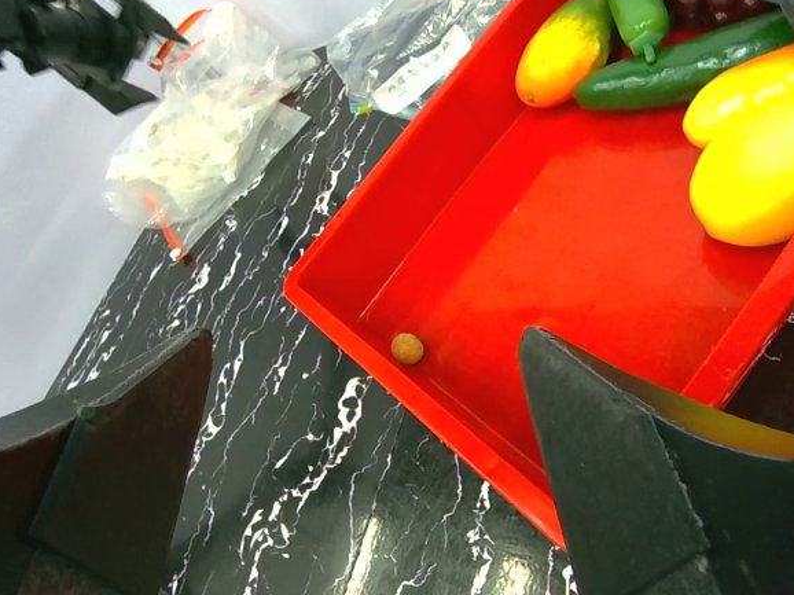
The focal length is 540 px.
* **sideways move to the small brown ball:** right by 0.029 m
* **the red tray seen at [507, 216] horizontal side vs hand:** right
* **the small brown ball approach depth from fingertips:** 0.127 m
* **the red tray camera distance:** 0.424 m
